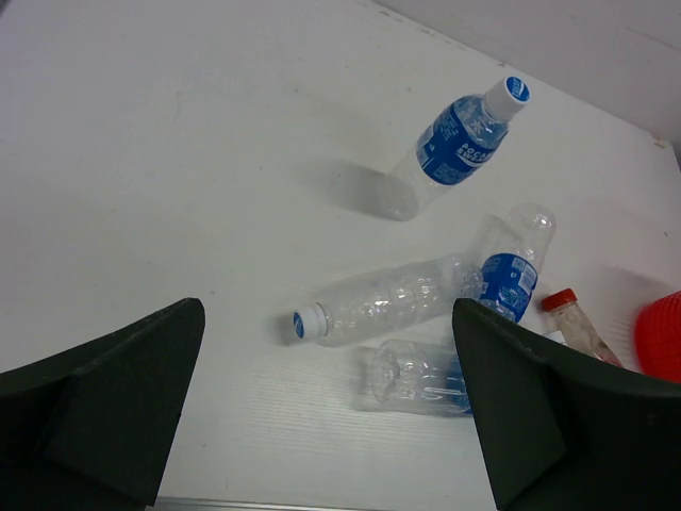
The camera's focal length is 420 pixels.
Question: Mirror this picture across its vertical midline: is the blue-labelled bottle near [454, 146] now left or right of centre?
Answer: left

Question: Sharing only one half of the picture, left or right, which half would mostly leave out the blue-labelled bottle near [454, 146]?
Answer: left

